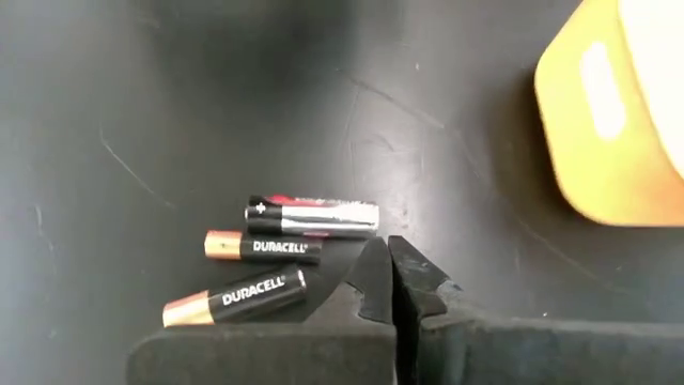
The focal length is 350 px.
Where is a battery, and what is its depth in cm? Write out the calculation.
Position in the image: (279, 214)
Endpoints: (245, 212), (378, 221)
Apparent size = √((378 − 245)² + (221 − 212)²) = 133 px
Physical size ≈ 4.7 cm
Distance = focal length × physical size / apparent size = 350 × 4.7 / 133 = 12.4 cm
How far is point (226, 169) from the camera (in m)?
0.14
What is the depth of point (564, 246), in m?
0.15
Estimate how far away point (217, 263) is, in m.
0.13
